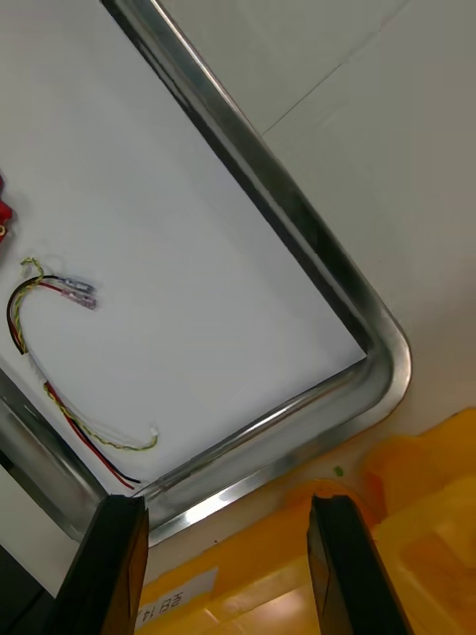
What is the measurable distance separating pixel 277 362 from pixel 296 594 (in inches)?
7.28

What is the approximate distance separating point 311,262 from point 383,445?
0.407ft

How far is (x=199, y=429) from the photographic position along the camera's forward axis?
0.260 m

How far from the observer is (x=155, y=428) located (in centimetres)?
26.6

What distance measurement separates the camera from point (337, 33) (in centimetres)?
18.8

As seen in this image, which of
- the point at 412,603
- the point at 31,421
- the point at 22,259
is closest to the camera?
the point at 412,603

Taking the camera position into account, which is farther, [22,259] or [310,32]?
[22,259]

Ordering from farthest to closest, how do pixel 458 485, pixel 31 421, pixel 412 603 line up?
1. pixel 31 421
2. pixel 412 603
3. pixel 458 485

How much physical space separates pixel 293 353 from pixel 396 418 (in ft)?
0.249

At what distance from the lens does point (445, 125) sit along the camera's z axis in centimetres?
19.1

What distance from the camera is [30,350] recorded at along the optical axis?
0.266 meters

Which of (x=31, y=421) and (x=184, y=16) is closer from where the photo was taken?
(x=184, y=16)

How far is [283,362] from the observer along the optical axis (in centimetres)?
23.6

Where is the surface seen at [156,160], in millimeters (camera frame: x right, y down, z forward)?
(-41, -87, 216)

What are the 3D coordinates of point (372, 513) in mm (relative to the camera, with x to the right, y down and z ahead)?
(91, 125, 246)

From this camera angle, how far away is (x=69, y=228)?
0.777 feet

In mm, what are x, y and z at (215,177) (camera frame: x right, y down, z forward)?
(-8, -76, 213)

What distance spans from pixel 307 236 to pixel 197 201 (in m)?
0.069

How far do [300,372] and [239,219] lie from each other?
9.7 centimetres

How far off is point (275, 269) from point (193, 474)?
0.149 metres

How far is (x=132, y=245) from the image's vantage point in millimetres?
233

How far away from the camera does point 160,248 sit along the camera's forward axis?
0.230 metres

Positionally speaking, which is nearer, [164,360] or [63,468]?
[164,360]
